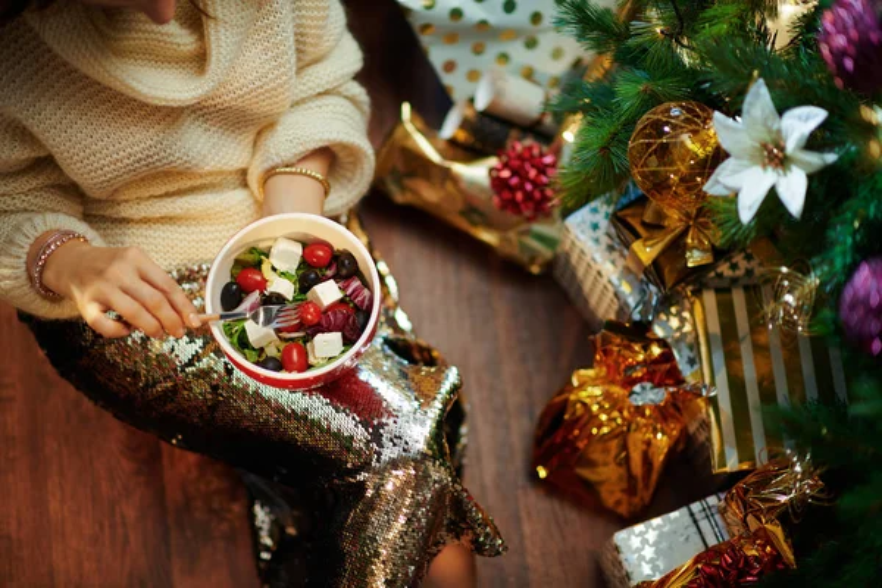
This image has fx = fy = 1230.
The width across the gold ornament ball works out to 10 centimetres.
Between the fork and the striped gift box at (756, 374), the one more in the foreground is the fork.
For the white ceramic bowl, the width is 17 centimetres.
In reality, the striped gift box at (756, 374) is 20 centimetres wide.
The gold wrapped present at (618, 421) has a width of 16 centimetres.
